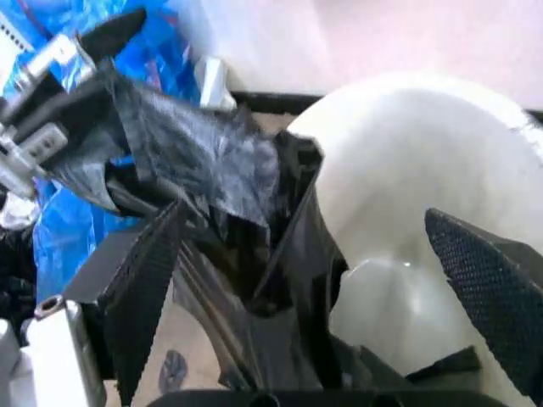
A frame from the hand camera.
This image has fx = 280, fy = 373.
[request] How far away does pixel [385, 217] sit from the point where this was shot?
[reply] about 15.3 inches
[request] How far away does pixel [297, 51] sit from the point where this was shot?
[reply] about 22.5 inches
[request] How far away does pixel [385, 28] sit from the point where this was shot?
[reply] about 17.8 inches
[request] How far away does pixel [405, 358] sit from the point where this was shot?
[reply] about 15.6 inches
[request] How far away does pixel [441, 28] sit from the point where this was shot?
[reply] about 16.2 inches
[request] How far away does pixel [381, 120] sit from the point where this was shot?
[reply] about 12.0 inches
